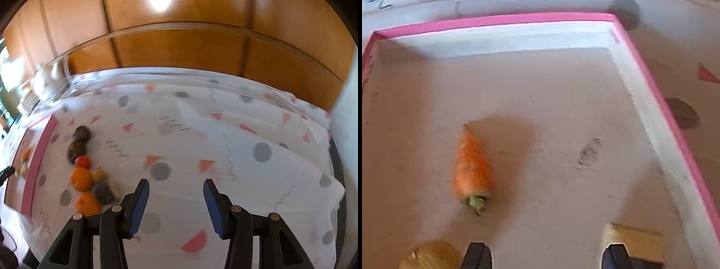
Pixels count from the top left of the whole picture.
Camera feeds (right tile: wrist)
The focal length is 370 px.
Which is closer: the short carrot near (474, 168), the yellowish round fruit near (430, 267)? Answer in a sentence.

That would be the yellowish round fruit.

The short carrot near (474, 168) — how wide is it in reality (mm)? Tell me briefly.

Close to 20 mm.

